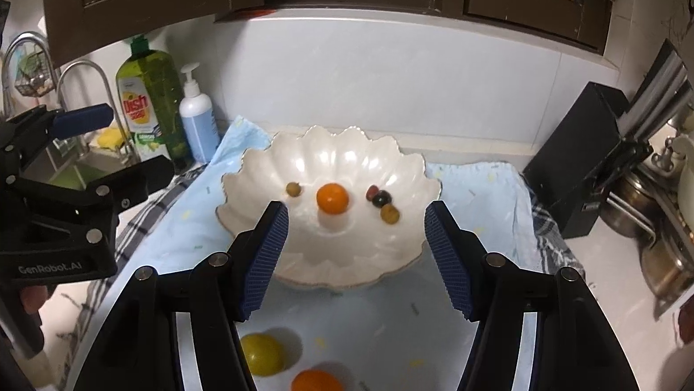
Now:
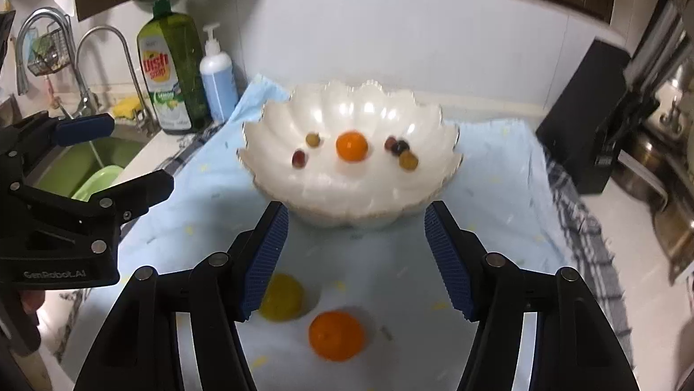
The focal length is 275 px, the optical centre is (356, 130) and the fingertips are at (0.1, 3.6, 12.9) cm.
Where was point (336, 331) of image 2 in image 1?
[316, 389]
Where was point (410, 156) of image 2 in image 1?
[392, 209]
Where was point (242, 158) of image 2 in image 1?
[222, 216]
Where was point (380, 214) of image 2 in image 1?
[360, 276]
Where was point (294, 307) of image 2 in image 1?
[277, 365]
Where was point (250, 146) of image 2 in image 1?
[230, 200]
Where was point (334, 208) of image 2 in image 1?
[314, 265]
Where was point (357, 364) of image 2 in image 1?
out of view
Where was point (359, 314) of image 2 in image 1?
[338, 372]
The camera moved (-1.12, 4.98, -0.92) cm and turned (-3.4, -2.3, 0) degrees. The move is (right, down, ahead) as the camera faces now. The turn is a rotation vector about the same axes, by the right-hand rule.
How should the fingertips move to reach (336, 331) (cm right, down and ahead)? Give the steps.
Same point in image 1: (316, 389)
Lens distortion: too large to triangulate
Depth by eye ≈ 17.0 cm
Right of the camera ≈ -1.5 cm
Down from the camera ≈ 15.5 cm
From the fingertips = (right, down, depth) - fingertips = (-1.5, 15.5, 17.0) - (0.1, 3.6, 12.9) = (-1.6, 11.9, 4.1) cm
If I closed now, would that point be between the fingertips? no
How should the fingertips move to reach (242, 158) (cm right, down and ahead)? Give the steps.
Same point in image 1: (222, 216)
Lens distortion: too large to triangulate
Depth by eye ≈ 29.5 cm
Right of the camera ≈ -13.1 cm
Down from the camera ≈ 3.1 cm
From the fingertips = (right, down, depth) - fingertips = (-13.1, 3.1, 29.5) - (0.1, 3.6, 12.9) = (-13.2, -0.5, 16.6) cm
If I closed now, would that point be between the fingertips? no
